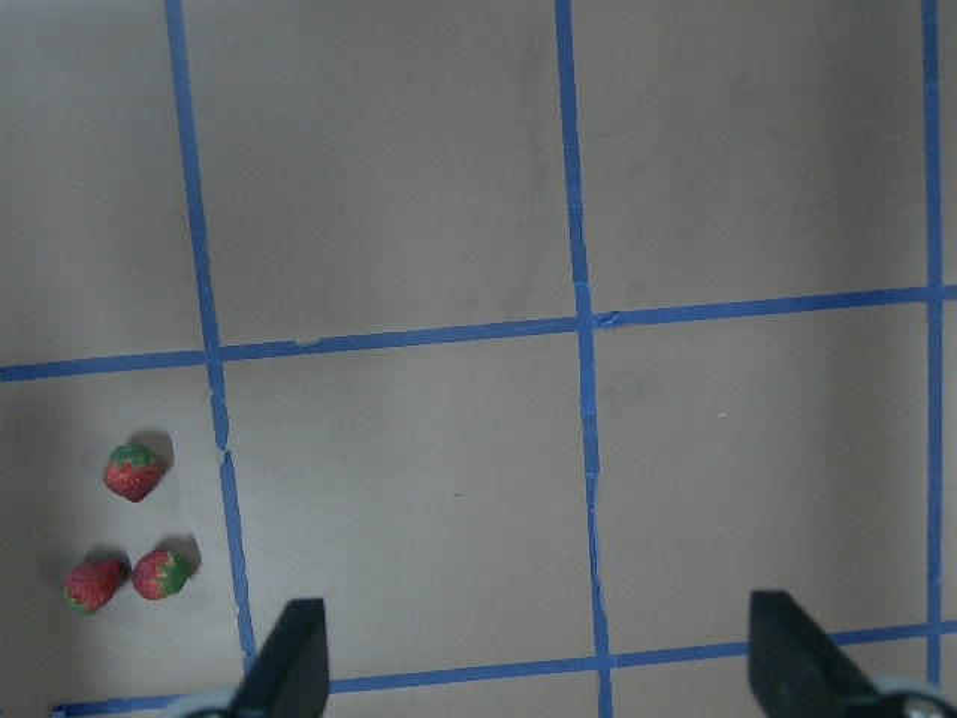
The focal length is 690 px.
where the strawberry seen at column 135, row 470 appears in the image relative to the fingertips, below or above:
above
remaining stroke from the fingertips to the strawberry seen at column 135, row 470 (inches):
10.5
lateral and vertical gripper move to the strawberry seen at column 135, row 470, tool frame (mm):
left 230; down 38
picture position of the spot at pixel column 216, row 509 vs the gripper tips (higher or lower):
higher
